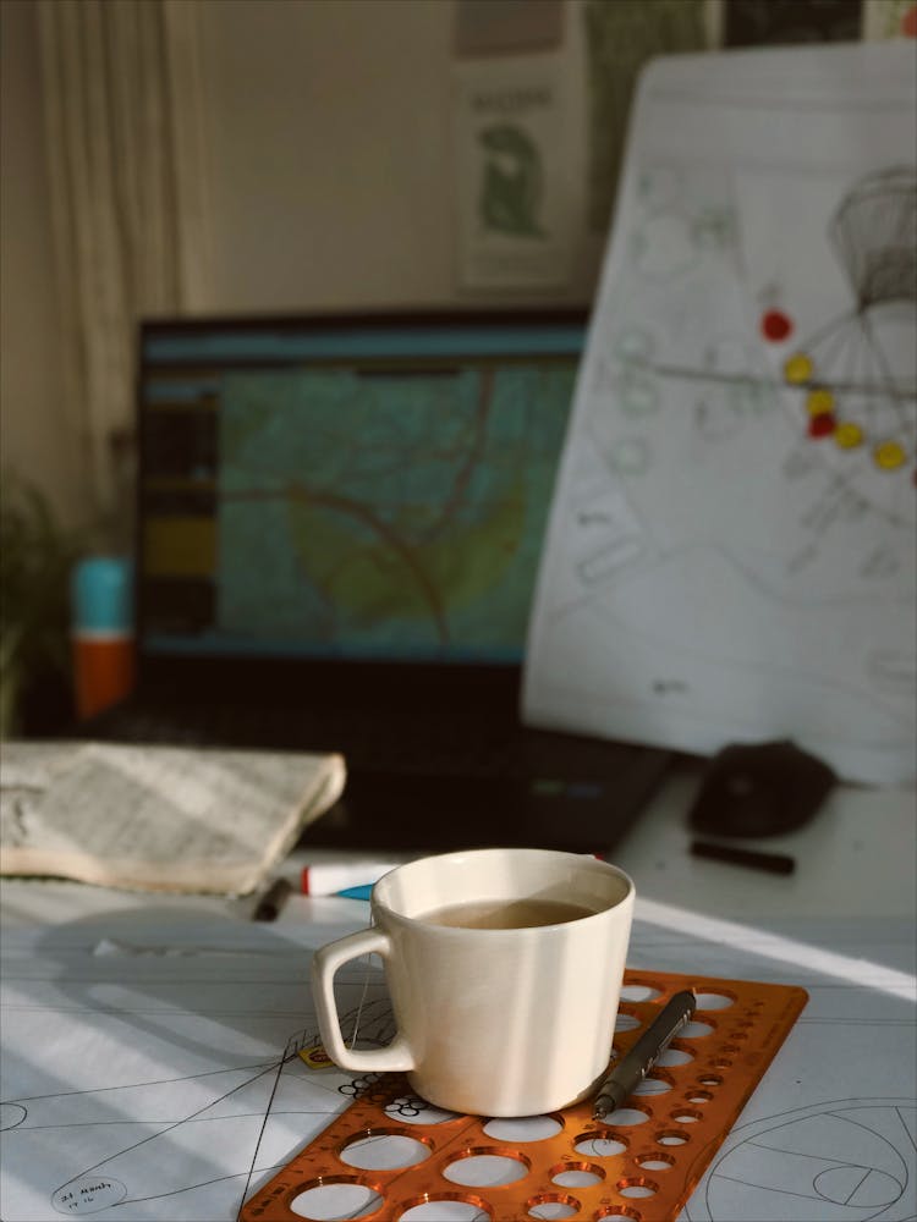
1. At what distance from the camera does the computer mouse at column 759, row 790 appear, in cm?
107.7
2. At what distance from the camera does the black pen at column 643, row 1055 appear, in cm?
80.5
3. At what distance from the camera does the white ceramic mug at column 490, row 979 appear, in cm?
76.9
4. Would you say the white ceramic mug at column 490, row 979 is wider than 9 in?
no
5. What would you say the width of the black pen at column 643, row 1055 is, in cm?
1.1
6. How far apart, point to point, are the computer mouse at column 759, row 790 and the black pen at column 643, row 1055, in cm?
29.7
